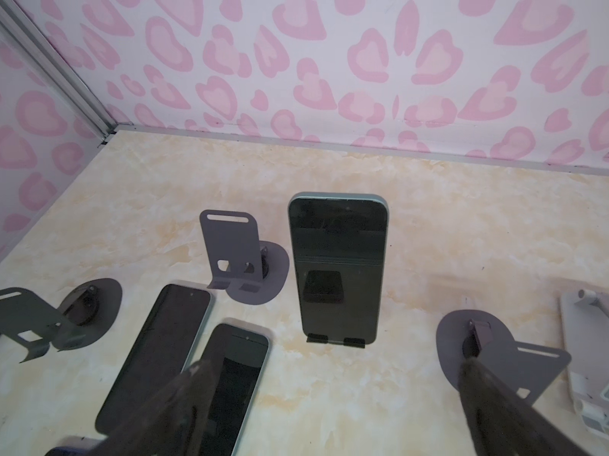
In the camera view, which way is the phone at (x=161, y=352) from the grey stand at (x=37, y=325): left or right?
Right

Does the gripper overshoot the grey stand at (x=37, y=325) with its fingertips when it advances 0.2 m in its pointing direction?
Yes

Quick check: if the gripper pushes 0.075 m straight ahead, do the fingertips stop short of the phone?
Yes

